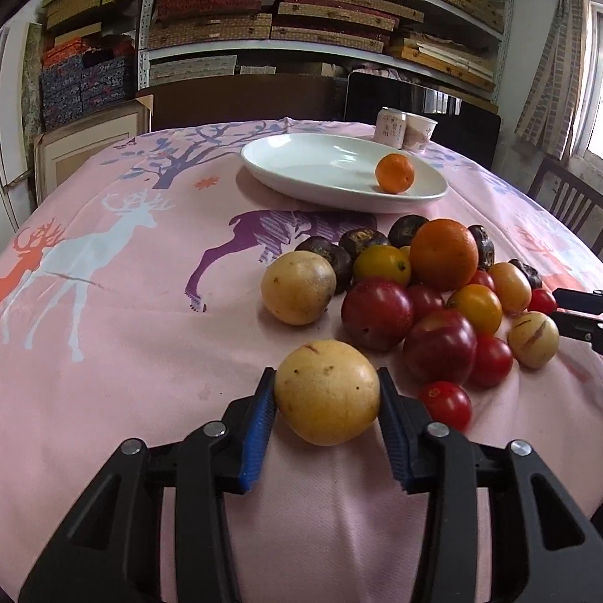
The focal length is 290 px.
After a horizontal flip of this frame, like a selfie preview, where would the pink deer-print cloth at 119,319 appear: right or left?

Right.

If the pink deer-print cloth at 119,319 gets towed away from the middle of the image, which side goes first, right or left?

Left.

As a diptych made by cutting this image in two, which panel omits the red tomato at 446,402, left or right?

Left.

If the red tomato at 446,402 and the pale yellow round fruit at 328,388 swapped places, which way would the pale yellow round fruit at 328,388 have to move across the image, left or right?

Right.

